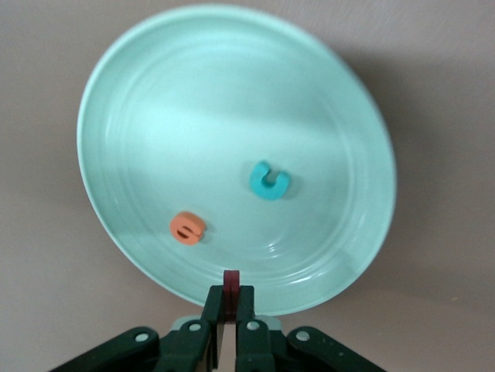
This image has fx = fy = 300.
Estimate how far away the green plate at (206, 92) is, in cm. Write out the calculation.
True size ≈ 18.7 cm
Edge pixels: (77, 134), (395, 182)
Size in the image = √((395 - 77)² + (182 - 134)²) = 322 px
Distance = focal length × true size / size in the image = 300 × 18.7 / 322 = 17.4 cm
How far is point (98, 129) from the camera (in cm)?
18.8
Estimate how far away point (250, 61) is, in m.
0.157
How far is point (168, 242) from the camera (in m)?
0.228
